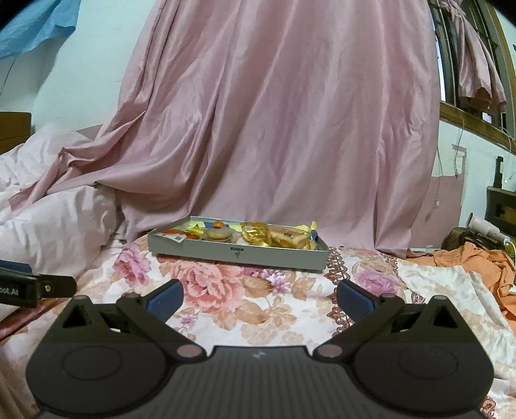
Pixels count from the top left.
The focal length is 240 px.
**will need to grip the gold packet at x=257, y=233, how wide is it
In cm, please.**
5.0 centimetres

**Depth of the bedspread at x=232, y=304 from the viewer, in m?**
That's 0.363 metres.

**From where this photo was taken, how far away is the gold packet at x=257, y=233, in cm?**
The depth is 43.3 centimetres.

